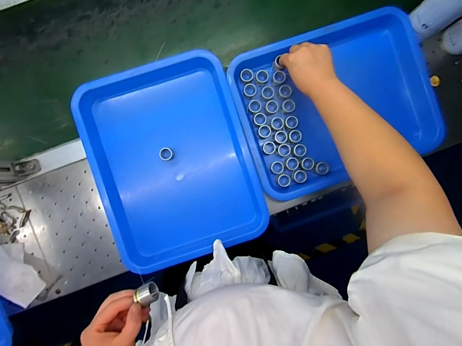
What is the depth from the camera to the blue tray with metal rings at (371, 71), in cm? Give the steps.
Edge pixels: (243, 132), (427, 71)
Actual size across the view ≈ 39.8 cm
Size in the image = √((427 - 243)² + (132 - 71)²) = 194 px
Focal length ≈ 250 px
Distance = focal length · actual size / size in the image = 250 · 39.8 / 194 = 51.3 cm
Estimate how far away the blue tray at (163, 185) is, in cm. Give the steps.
Edge pixels: (140, 67), (201, 256)
Actual size across the view ≈ 39.8 cm
Size in the image = √((201 - 140)² + (256 - 67)²) = 199 px
Distance = focal length · actual size / size in the image = 250 · 39.8 / 199 = 50.0 cm
